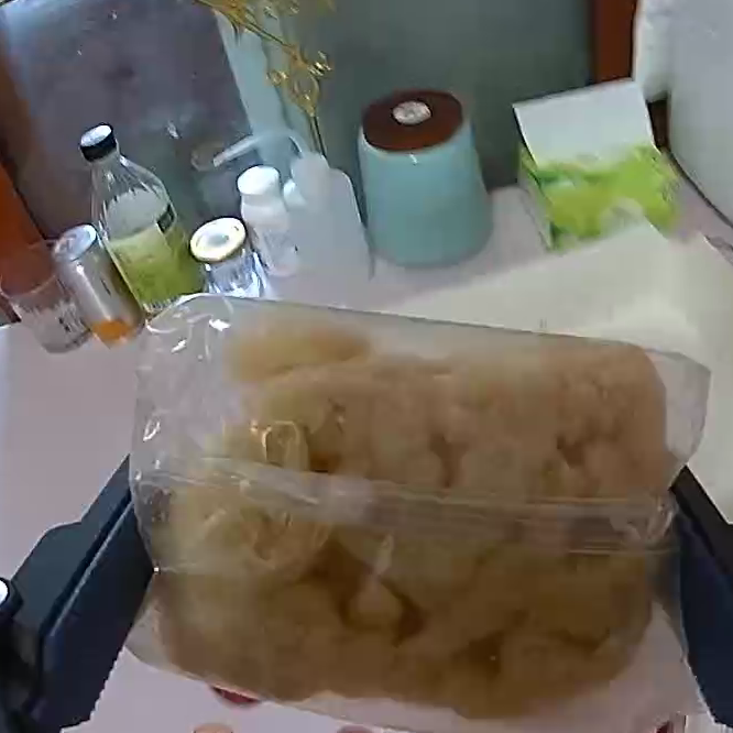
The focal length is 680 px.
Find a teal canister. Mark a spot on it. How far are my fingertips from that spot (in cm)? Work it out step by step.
Where the fingertips would meet: pixel (392, 458), depth ≈ 13.1 cm
Teal canister: pixel (426, 194), depth ≈ 55.5 cm
Forward = object depth - fingertip depth = 55.5 - 13.1 = 42.4 cm
Right of the fingertips ≈ 2.7 cm
Down from the fingertips ≈ -10.7 cm
Straight-line distance = √(forward² + right² + down²) = √(42.4² + 2.7² + (-10.7)²) = 43.8 cm
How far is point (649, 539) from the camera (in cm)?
8.3
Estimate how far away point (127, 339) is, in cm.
60.7
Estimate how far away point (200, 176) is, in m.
0.624
